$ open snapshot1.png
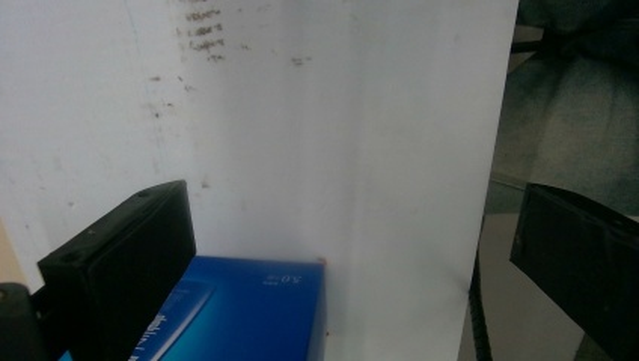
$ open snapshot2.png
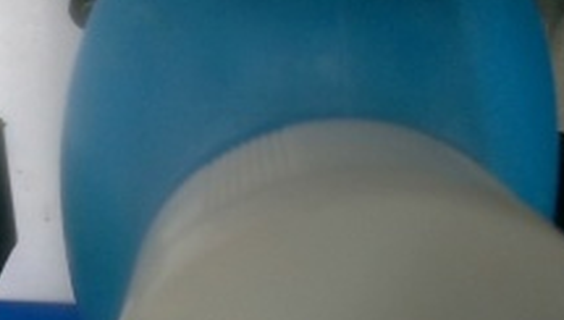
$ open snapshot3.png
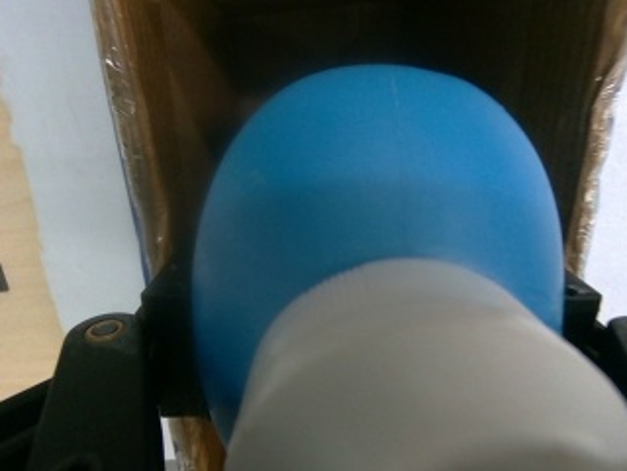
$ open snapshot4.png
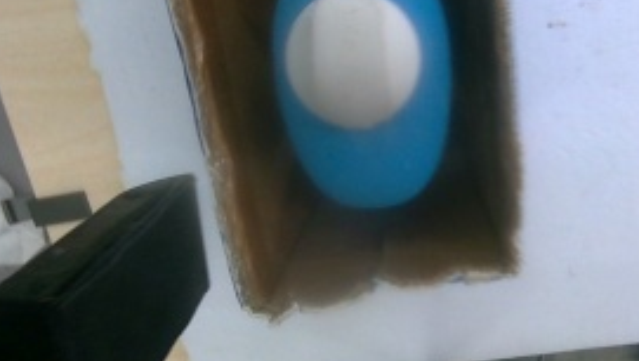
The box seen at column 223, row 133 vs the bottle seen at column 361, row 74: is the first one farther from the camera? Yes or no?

yes

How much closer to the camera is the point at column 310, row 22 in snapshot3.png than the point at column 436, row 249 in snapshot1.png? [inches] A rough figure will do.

3

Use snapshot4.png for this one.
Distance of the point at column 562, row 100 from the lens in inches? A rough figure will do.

12

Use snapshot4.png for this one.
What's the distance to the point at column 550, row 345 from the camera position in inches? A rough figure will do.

13

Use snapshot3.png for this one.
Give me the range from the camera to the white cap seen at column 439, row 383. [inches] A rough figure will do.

2

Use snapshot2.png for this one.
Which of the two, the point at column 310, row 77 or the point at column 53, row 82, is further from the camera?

point at column 53, row 82

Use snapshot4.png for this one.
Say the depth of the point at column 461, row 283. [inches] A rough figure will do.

13

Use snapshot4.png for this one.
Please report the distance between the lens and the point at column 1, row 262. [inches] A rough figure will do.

47

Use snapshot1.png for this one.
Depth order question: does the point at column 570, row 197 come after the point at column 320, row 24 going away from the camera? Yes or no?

no

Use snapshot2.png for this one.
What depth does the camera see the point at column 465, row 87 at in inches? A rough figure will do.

3

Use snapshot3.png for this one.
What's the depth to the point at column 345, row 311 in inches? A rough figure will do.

3

